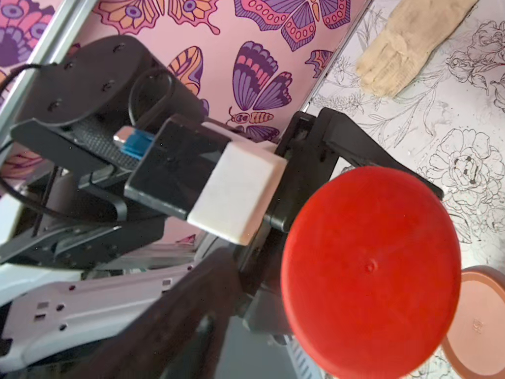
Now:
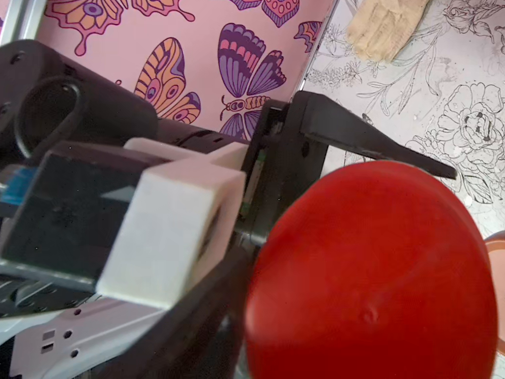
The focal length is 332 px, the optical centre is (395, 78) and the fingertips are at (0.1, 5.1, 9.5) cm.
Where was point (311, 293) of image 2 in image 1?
[333, 245]
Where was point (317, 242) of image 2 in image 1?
[340, 211]
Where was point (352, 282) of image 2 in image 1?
[362, 242]
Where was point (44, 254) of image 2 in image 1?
[158, 188]
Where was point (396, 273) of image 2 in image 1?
[393, 239]
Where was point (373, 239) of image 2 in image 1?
[379, 214]
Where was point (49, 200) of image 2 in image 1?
[165, 152]
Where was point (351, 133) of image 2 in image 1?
[363, 148]
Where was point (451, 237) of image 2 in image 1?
[435, 222]
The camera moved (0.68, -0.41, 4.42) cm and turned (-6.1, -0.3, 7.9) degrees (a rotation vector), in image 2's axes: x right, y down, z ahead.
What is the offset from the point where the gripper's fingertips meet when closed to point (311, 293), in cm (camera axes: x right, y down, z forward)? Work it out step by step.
In image 1: (333, 245)
Lens distortion: small
With the camera's turn undone = (333, 245) rotated by (6.1, 0.3, -7.9) degrees = (358, 209)
Shift in y = 209 - 293 = -84 px
Pixels from centre = 209 - 78 = 131 px
Depth = (focal length × move down - pixels from centre × move ahead) / shift = (332 × (-0.41) - 131 × 4.42) / (-84) = (-136.12 - 579.02) / (-84) = -715.14 / (-84) = 8.5 cm
Right of the camera ≈ -2.1 cm
Down from the camera ≈ 5.2 cm
From the fingertips = (right, down, depth) - fingertips = (-2.1, 5.2, 8.5) - (0.1, 5.1, 9.5) = (-2.2, 0.1, -1.0) cm
If I closed now, would that point be between the fingertips? maybe
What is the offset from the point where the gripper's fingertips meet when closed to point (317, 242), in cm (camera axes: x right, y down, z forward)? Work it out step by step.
In image 1: (340, 211)
Lens distortion: small
With the camera's turn undone = (340, 211) rotated by (6.1, 0.3, -7.9) degrees = (359, 177)
Shift in y = 177 - 242 = -65 px
Pixels from centre = 177 - 78 = 99 px
Depth = (focal length × move down - pixels from centre × move ahead) / shift = (332 × (-0.41) - 99 × 4.42) / (-65) = (-136.12 - 437.58) / (-65) = -573.7 / (-65) = 8.8 cm
Right of the camera ≈ -2.1 cm
Down from the camera ≈ 4.1 cm
From the fingertips = (right, down, depth) - fingertips = (-2.1, 4.1, 8.8) - (0.1, 5.1, 9.5) = (-2.2, -1.0, -0.7) cm
If I closed now, would that point be between the fingertips? maybe
